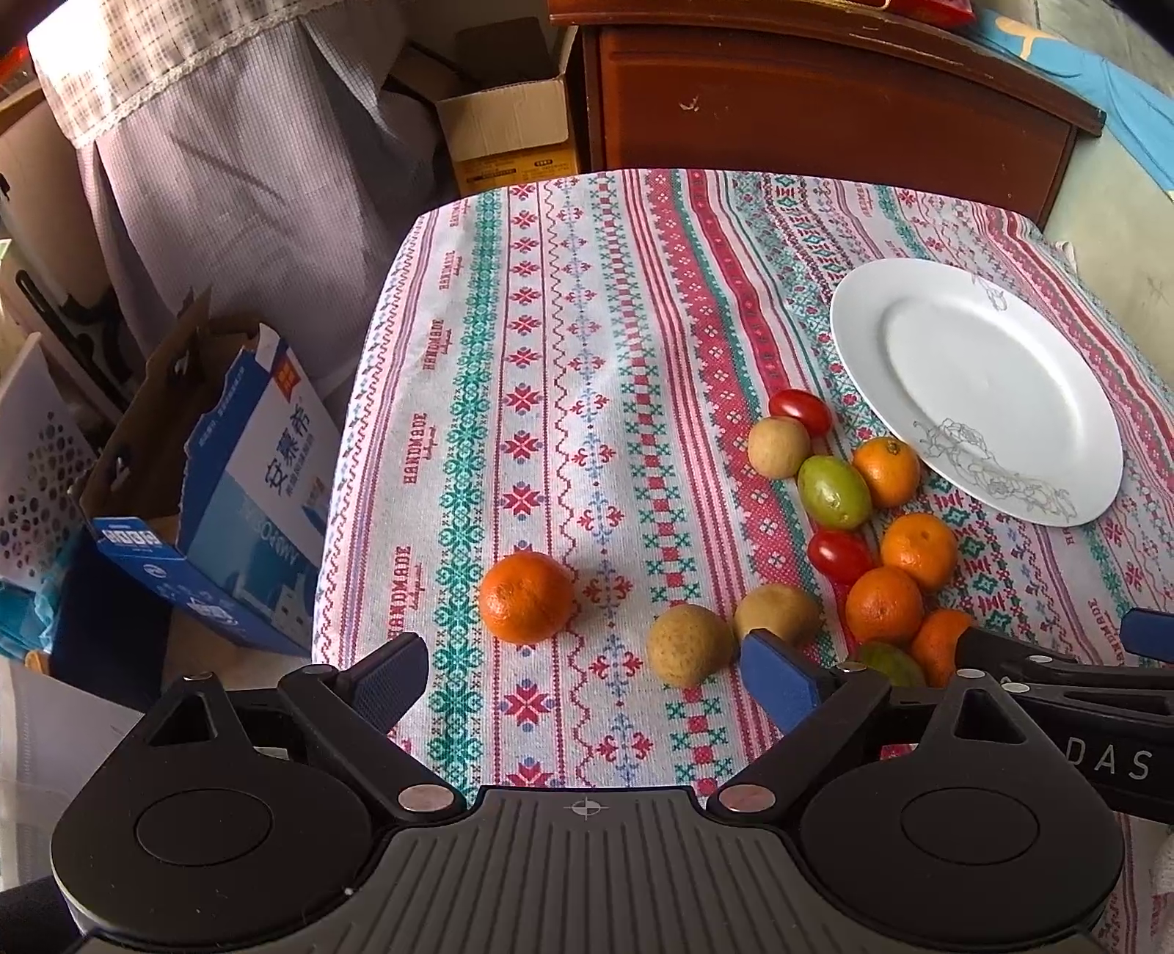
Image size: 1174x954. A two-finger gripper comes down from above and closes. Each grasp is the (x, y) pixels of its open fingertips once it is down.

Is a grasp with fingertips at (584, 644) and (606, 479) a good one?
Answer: No

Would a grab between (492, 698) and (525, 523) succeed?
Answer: Yes

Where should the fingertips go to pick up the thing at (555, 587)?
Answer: [[462, 638], [599, 575]]

